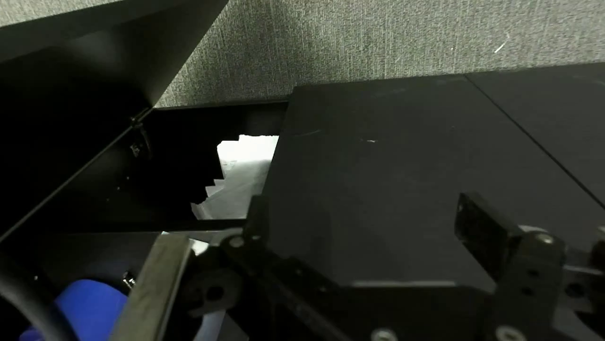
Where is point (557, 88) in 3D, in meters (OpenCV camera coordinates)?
(0.407, -0.132, 0.557)

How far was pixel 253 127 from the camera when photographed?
67.8 centimetres

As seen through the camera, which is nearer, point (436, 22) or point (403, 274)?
point (403, 274)

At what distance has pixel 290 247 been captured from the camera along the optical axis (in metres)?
0.304

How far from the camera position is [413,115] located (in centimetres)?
51.7

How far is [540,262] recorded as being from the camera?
97 mm

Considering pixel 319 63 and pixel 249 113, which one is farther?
pixel 319 63

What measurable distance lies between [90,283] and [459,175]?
1.479ft

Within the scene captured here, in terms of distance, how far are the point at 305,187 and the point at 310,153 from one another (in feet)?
0.247

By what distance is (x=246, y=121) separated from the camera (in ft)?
2.212

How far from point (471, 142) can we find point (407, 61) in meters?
0.381

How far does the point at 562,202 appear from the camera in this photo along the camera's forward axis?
325 mm

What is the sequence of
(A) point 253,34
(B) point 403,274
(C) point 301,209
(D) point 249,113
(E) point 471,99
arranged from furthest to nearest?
(A) point 253,34, (D) point 249,113, (E) point 471,99, (C) point 301,209, (B) point 403,274

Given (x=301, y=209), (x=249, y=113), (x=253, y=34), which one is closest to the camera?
(x=301, y=209)

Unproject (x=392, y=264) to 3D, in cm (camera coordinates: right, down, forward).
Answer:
(7.2, 7.6, 28.2)

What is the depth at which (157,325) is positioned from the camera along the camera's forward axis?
0.260 ft

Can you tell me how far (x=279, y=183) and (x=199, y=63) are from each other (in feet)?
1.790

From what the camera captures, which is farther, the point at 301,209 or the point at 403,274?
the point at 301,209

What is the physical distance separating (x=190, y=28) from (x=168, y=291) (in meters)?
0.480

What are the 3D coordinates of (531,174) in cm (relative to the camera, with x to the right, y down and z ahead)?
(24.0, 0.4, 36.6)

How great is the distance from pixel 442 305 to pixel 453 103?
1.687 feet

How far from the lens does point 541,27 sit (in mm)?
694

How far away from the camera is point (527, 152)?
404 millimetres
